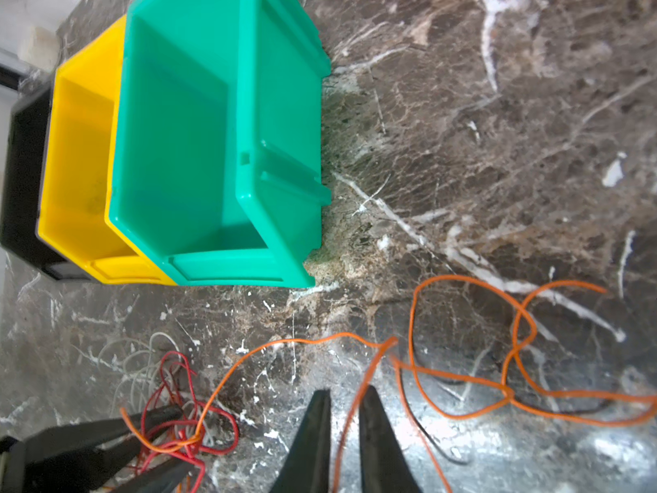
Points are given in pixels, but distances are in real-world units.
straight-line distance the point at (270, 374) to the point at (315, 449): 15.3 cm.
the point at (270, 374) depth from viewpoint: 21.1 cm.
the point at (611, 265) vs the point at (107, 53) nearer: The point at (611, 265).
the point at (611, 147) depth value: 11.9 cm.
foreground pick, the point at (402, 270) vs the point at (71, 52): The point at (402, 270).
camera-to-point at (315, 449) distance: 6.9 cm.
